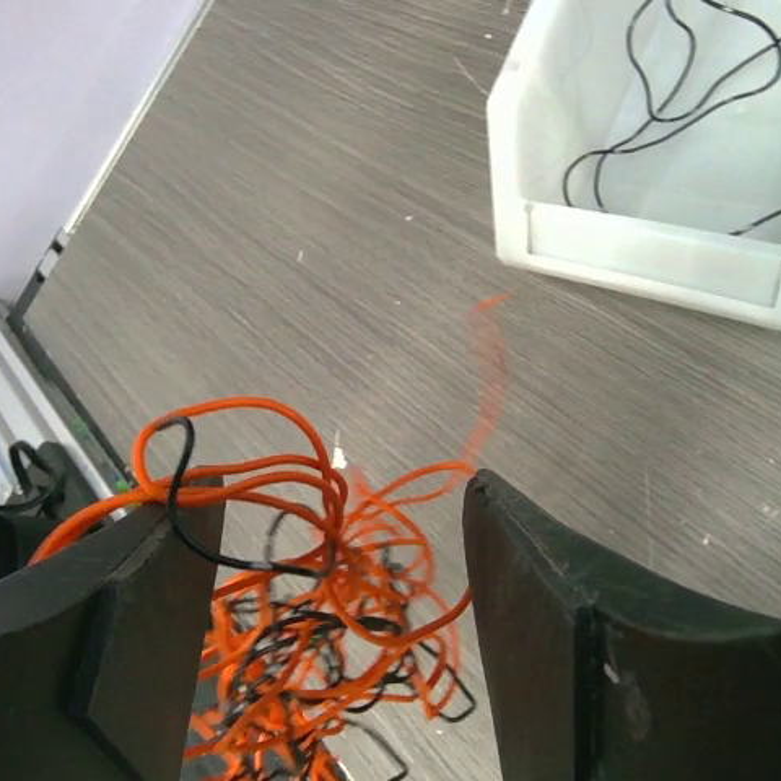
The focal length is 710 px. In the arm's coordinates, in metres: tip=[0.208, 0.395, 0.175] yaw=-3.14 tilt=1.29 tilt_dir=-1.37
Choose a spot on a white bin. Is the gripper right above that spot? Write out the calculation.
White bin: at (780, 150)
Spot straight below the gripper: (570, 562)
Error right in the image: about 0.099 m
Error up in the image: about 0.144 m
Image right, in the arm's axes = (cos(yaw), sin(yaw)) = (cos(-3.14), sin(-3.14)) = (-1.000, -0.002)
Image up, in the arm's axes = (-sin(yaw), cos(yaw)) = (0.002, -1.000)
Move = error right * image right + error up * image up = 0.099 * (-1.000, -0.002) + 0.144 * (0.002, -1.000) = (-0.099, -0.144) m
Target = tip + move = (0.208, 0.395) + (-0.099, -0.144) = (0.109, 0.251) m
Distance to move = sqrt((-0.099)^2 + (-0.144)^2) = 0.175 m
Lined up (within 0.02 m)? 0.175 >= 0.02, so no
